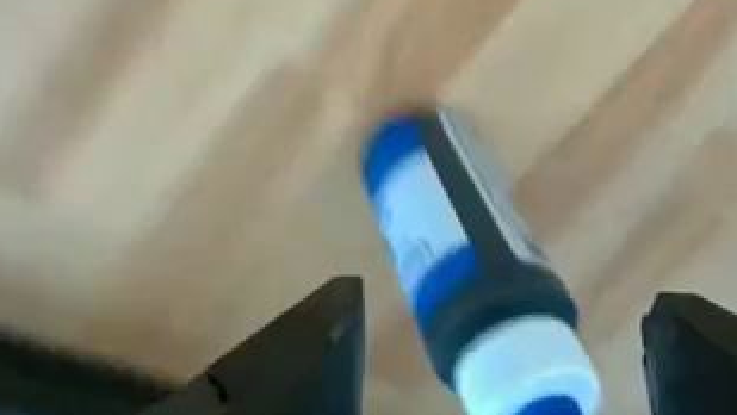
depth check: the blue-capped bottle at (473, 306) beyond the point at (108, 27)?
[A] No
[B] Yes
A
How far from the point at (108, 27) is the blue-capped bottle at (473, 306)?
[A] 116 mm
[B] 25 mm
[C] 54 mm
A
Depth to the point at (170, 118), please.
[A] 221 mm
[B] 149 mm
A
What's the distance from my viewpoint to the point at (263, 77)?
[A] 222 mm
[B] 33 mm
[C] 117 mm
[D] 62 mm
A
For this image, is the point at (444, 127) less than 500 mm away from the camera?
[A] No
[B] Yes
B
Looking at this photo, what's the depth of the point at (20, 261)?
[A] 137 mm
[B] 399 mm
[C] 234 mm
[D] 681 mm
C
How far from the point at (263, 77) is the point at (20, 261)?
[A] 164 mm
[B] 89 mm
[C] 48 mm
B
